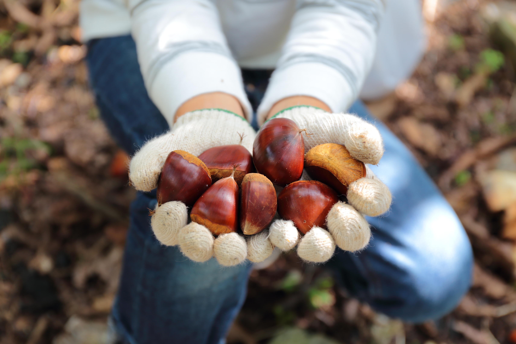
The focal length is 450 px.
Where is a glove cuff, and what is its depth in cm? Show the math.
Pixel: (214, 129)
Edges: (172, 128), (254, 131)
Span in pixels = √((254 − 172)² + (131 − 128)²) = 82 px
True span ≈ 6.4 cm
Depth = focal length × true span / span in pixels = 450 × 6.4 / 82 = 35.1 cm
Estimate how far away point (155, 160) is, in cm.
31.3
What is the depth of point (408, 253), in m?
0.411
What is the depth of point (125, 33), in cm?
46.9
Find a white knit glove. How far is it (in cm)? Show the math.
Pixel: (175, 212)
Edges: (186, 113), (201, 260)
Span in pixels = √((201 − 186)² + (260 − 113)²) = 148 px
True span ≈ 10.2 cm
Depth = focal length × true span / span in pixels = 450 × 10.2 / 148 = 31.0 cm
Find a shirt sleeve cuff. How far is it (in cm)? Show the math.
Pixel: (196, 81)
Edges: (148, 87), (240, 76)
Span in pixels = √((240 − 148)² + (87 − 76)²) = 93 px
True span ≈ 7.8 cm
Depth = focal length × true span / span in pixels = 450 × 7.8 / 93 = 37.7 cm
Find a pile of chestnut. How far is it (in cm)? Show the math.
Pixel: (256, 192)
Edges: (158, 191), (364, 171)
Span in pixels = √((364 − 158)² + (191 − 171)²) = 207 px
True span ≈ 13.9 cm
Depth = focal length × true span / span in pixels = 450 × 13.9 / 207 = 30.2 cm
